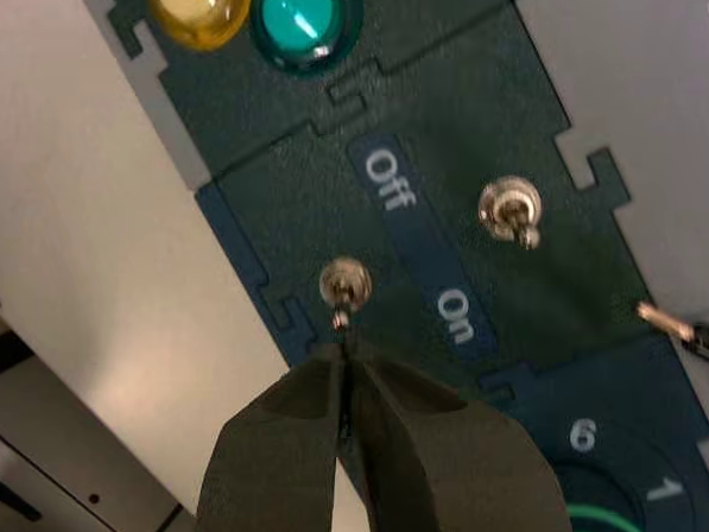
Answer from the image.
Input: In this image, is the bottom switch @ (342, 289) over 30 centimeters away from the camera? True or false?
Output: false
Input: Say the depth of pixel (679, 380).
Output: Approximately 15.2 centimeters.
Input: Along the viewing direction, how far away is pixel (92, 417)?
Output: Maybe 49.0 centimeters.
